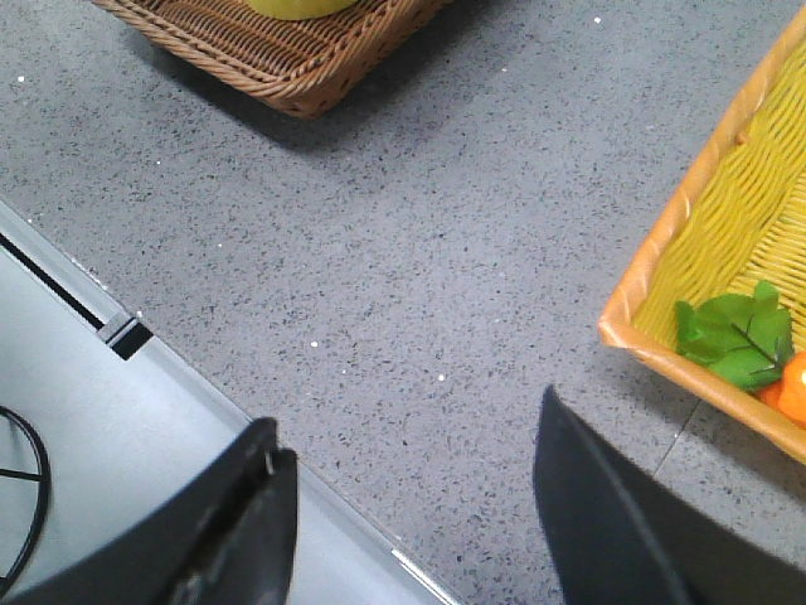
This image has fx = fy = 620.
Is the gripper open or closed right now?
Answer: It's open
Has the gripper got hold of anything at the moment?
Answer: No, there is nothing held between its fingers.
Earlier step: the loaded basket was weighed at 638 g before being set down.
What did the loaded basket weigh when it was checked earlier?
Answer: It weighed 638 g.
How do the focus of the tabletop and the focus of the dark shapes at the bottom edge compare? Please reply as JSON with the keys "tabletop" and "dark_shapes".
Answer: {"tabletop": "sharp", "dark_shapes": "blurry"}
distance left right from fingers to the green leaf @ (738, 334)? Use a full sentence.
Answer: Centering the tool tip on the green leaf @ (738, 334) calls for a sideways translation of 5.7 inches to the right.
